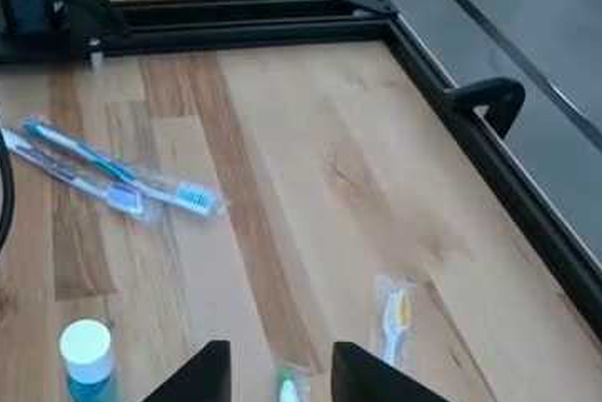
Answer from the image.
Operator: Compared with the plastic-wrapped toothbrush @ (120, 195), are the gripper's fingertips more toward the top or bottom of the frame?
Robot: bottom
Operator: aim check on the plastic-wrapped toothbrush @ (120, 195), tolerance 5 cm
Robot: no
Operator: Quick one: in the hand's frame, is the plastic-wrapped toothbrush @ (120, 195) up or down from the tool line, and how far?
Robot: down by 3.5 cm
